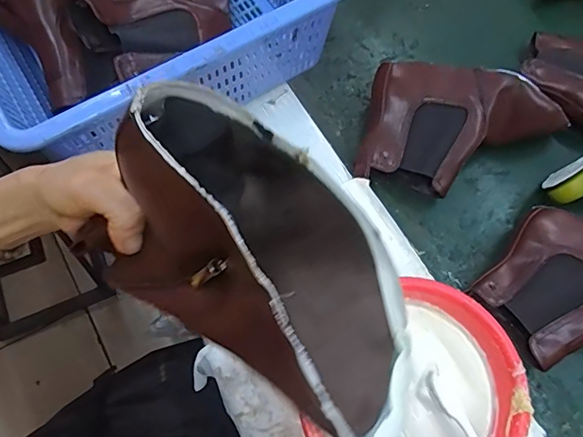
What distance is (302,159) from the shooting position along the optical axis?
0.866ft

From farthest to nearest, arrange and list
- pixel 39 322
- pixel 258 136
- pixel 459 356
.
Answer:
pixel 39 322 > pixel 459 356 > pixel 258 136

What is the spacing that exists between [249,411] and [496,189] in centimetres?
40.0

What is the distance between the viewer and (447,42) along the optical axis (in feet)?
2.236

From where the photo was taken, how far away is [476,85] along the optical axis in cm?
54.6

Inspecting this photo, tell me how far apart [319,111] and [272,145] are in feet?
1.218

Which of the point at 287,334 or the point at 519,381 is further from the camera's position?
the point at 519,381

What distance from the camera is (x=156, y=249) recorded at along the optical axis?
306 millimetres

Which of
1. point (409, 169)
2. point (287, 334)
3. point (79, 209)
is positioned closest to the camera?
point (287, 334)

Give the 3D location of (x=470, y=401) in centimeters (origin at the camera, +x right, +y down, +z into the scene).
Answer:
(16.5, 16.9, 41.6)

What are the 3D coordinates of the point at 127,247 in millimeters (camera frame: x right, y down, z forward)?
(-107, 19, 305)

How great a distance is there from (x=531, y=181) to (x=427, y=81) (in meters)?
0.189

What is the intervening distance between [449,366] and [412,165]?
0.780ft

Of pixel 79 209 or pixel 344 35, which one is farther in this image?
pixel 344 35

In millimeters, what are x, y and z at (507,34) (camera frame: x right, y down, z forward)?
(330, -282, 697)

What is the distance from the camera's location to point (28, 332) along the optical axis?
1.200 metres

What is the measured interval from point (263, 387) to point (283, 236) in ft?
0.749

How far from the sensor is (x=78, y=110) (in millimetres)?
399

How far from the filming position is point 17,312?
4.424 ft

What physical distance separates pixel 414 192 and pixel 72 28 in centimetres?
42.4

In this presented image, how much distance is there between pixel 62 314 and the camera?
1218mm

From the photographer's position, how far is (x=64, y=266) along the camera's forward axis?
1.365 m
